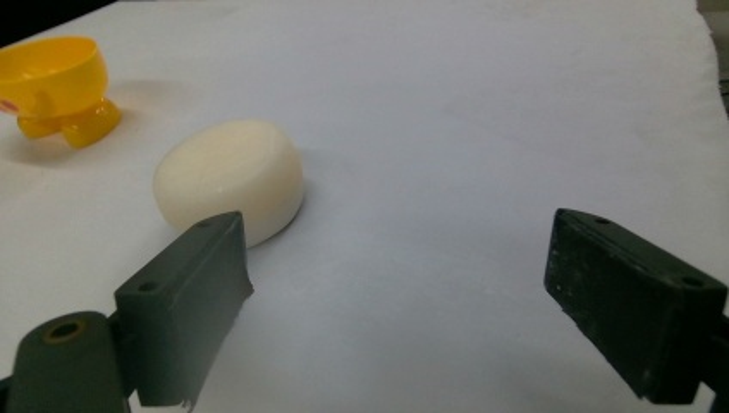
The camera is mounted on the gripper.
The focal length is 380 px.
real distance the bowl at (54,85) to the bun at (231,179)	18.5cm
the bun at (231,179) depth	15.7cm
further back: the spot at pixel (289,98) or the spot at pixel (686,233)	the spot at pixel (289,98)
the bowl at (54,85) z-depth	24.4cm
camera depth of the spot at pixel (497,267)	14.7cm
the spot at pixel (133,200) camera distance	21.7cm
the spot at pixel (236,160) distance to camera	16.5cm
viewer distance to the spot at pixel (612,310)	7.6cm
